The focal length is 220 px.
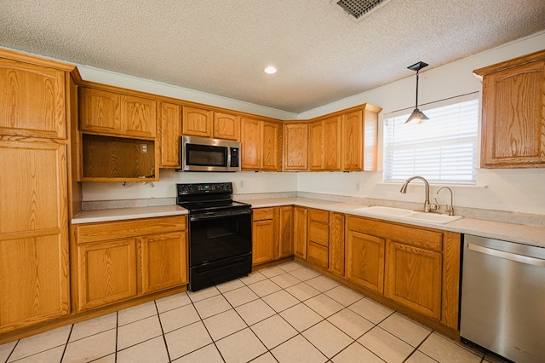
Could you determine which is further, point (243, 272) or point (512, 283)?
point (243, 272)

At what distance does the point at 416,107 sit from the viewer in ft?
8.31

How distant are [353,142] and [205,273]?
2.47 meters

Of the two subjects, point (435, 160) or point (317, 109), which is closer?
point (435, 160)

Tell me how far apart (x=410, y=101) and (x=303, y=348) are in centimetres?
282

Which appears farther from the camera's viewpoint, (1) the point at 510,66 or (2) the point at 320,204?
(2) the point at 320,204

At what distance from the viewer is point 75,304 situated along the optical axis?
6.52ft

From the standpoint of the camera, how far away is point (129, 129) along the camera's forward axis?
2.49 metres

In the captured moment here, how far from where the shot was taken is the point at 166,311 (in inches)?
86.4

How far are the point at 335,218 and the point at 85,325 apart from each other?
270 cm

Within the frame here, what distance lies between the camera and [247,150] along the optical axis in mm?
3387

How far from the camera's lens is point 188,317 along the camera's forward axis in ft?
6.89

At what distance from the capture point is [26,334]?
6.03ft

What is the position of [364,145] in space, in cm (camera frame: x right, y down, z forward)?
(117, -46, 288)

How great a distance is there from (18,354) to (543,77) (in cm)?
431

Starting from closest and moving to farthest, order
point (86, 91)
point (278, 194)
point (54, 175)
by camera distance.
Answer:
point (54, 175) < point (86, 91) < point (278, 194)

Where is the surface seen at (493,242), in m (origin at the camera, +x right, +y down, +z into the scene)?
(1.58, 0.43, 1.60)

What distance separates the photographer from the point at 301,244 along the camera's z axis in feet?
10.8

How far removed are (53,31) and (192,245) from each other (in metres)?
2.29

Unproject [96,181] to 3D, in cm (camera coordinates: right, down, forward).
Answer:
(-190, 0, 243)

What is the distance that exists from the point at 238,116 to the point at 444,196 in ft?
8.92

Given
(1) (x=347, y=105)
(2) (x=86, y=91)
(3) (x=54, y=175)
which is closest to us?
(3) (x=54, y=175)

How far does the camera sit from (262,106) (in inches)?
153
